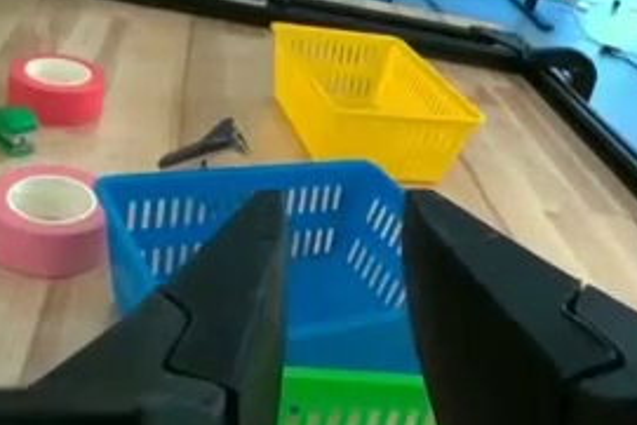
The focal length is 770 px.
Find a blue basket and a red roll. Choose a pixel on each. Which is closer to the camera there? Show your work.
Blue basket: at (168, 210), depth ~ 35.5 cm
Red roll: at (59, 83), depth ~ 49.1 cm
Comparison: 35.5 < 49.1
Answer: blue basket
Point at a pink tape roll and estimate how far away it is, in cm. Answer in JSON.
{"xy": [34, 219], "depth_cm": 35.4}
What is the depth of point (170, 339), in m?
0.067
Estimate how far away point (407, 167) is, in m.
0.521
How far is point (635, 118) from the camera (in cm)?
344.0
